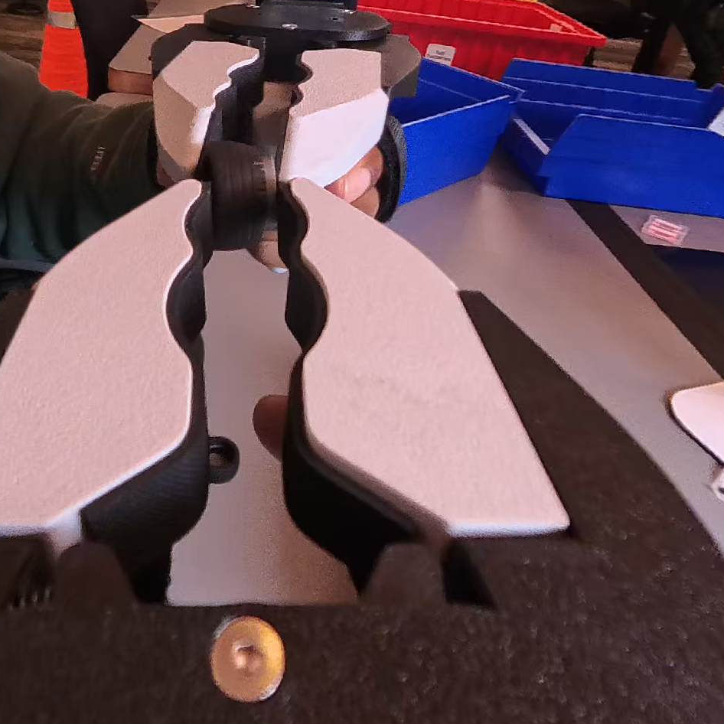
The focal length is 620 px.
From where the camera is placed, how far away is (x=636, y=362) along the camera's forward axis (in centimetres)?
51.2

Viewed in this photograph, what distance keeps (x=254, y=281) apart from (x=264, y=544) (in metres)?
0.219

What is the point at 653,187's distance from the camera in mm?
721

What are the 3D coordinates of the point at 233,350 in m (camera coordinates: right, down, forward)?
(-0.089, -0.010, 0.416)

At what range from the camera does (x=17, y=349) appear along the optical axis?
0.078 meters

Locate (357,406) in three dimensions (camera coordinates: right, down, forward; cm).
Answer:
(-0.1, 0.4, 8.0)

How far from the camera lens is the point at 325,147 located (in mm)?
149

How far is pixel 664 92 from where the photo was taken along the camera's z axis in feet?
2.777

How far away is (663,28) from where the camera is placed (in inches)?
122.94

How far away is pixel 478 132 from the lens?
65.3 centimetres

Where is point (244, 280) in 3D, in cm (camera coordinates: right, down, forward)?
(-9.4, -6.7, 47.6)

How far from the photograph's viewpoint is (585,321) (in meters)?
0.538

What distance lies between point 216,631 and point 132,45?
0.923 m

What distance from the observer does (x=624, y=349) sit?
52.2 centimetres
